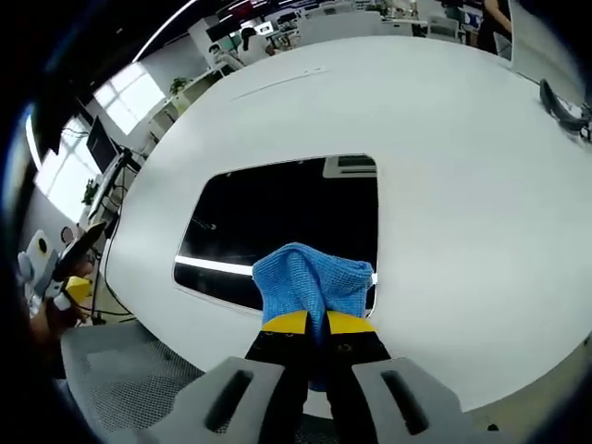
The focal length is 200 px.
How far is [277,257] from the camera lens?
4.72 inches

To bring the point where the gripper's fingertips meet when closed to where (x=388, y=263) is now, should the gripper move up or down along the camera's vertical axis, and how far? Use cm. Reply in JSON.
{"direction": "up", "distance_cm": 2.7}

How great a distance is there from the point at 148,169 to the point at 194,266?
47.6 cm

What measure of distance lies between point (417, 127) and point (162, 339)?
0.418 meters

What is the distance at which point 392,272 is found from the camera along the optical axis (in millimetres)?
132

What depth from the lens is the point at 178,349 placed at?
151mm

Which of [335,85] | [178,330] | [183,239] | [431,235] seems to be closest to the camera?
[431,235]

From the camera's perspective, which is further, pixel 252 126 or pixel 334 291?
pixel 252 126

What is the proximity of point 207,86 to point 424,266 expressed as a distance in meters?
4.513

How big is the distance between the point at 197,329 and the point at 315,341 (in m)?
0.141

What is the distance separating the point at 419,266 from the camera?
0.129m

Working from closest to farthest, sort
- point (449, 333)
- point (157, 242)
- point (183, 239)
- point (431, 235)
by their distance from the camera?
point (449, 333) → point (431, 235) → point (183, 239) → point (157, 242)

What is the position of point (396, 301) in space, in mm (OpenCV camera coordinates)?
(65, 55, 123)

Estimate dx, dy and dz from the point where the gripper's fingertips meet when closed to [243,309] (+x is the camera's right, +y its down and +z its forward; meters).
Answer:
(-0.067, 0.019, 0.028)

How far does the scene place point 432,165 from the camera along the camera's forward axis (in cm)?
16.4

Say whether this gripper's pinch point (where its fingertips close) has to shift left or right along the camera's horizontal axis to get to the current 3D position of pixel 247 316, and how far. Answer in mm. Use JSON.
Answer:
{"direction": "left", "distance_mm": 63}

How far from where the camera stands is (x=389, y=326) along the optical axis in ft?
0.384

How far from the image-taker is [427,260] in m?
0.129

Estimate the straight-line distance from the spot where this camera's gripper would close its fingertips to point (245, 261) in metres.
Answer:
0.083

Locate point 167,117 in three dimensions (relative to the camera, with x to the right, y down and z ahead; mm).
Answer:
(-3523, -2764, 3438)

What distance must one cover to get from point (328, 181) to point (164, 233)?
10.12 inches

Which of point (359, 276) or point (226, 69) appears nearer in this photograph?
point (359, 276)

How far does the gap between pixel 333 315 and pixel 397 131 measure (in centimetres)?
21.3

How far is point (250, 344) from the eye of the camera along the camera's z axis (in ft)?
0.450

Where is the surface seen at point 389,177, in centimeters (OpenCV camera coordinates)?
(8.0, -4.7, 17.1)

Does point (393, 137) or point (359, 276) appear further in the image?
point (393, 137)

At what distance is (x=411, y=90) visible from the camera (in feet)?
0.780
